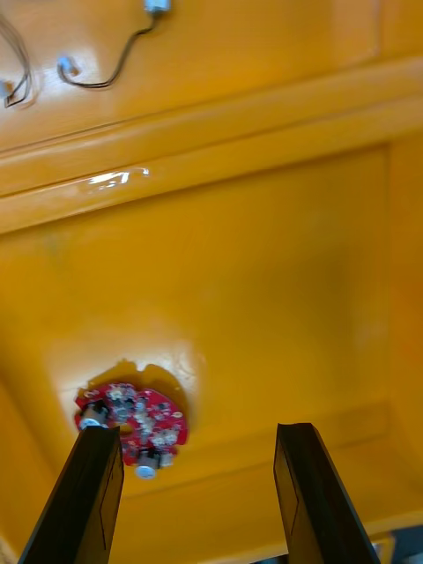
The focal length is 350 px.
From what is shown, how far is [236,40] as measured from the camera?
188mm

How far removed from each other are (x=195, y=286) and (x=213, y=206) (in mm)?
57

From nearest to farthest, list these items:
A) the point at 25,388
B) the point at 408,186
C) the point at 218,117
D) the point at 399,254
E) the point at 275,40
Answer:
the point at 218,117 < the point at 275,40 < the point at 408,186 < the point at 399,254 < the point at 25,388

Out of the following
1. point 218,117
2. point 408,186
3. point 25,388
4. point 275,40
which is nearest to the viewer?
point 218,117

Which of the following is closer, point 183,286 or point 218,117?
point 218,117

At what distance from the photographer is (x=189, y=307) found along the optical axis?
0.25 metres

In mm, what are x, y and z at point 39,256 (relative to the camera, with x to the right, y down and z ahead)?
(-107, -11, 225)

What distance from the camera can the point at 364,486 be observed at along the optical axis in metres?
0.29

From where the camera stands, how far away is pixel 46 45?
0.18 metres

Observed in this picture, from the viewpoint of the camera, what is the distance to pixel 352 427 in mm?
308

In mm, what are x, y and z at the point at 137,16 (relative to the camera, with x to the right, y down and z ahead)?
(-34, -135, 180)

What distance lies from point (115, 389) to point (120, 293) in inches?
2.93

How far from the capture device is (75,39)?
18.1 centimetres

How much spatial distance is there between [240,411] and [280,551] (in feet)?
0.36

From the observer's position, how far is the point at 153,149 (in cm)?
14.5

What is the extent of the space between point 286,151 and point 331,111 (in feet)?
0.08

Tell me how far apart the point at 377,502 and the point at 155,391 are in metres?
0.20

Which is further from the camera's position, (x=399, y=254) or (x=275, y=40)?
(x=399, y=254)

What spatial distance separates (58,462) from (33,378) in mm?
91

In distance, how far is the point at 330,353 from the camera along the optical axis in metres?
0.28

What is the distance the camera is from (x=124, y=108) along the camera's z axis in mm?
196

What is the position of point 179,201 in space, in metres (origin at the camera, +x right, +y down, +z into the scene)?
(-0.015, -0.046, 0.219)
